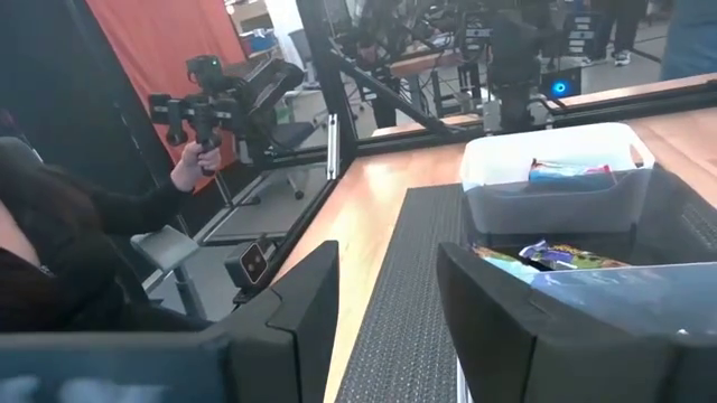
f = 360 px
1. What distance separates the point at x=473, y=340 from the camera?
0.082 m.
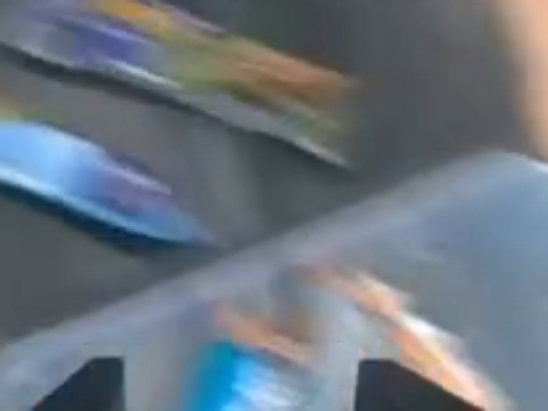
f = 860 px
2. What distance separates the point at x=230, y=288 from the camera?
0.313 m.
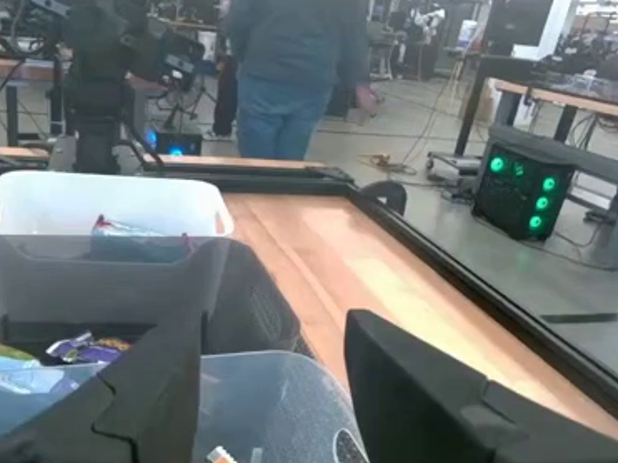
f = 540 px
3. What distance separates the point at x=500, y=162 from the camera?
3.911 m.
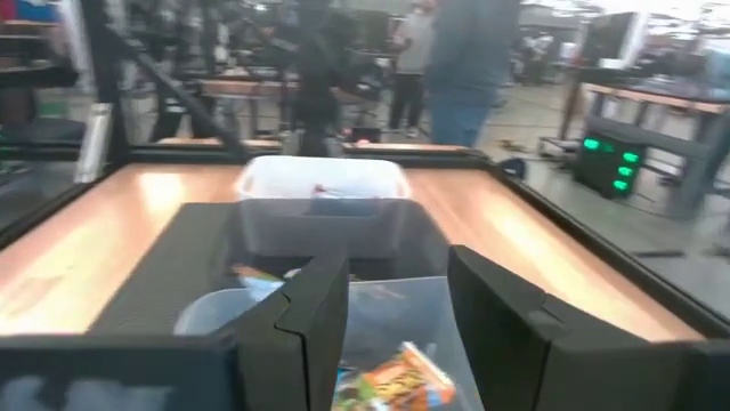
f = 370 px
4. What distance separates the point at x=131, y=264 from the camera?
0.397 m.
